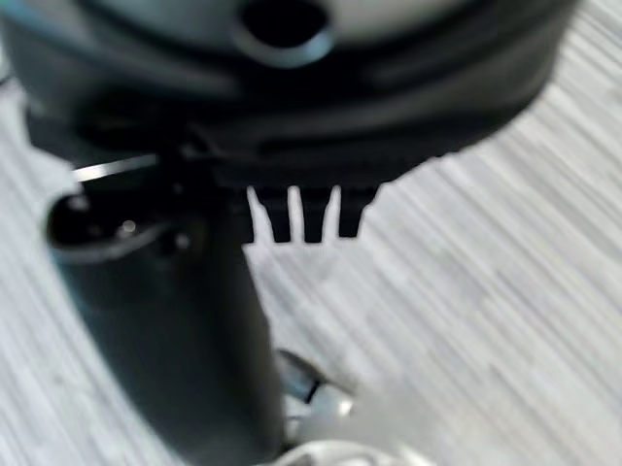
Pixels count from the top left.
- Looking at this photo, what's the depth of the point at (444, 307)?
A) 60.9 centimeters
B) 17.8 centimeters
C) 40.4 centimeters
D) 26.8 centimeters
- A
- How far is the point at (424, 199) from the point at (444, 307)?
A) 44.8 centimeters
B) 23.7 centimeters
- B
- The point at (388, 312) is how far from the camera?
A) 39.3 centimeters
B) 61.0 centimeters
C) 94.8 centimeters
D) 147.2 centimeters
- B
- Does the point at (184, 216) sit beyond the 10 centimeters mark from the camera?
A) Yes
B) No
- B
